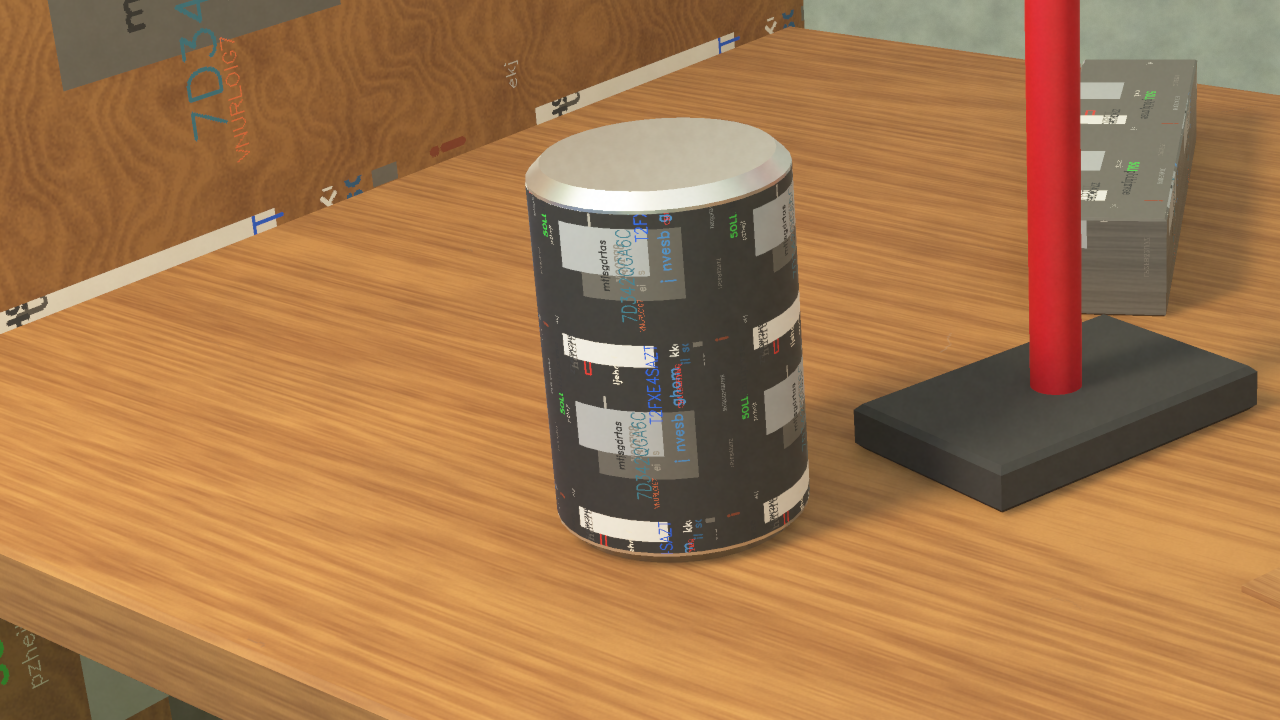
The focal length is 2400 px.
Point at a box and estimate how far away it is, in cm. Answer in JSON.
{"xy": [1134, 180], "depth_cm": 84.0}
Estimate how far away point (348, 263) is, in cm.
92.8
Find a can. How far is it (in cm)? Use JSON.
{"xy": [671, 336], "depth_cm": 64.4}
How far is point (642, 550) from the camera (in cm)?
67.1
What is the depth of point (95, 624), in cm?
69.4
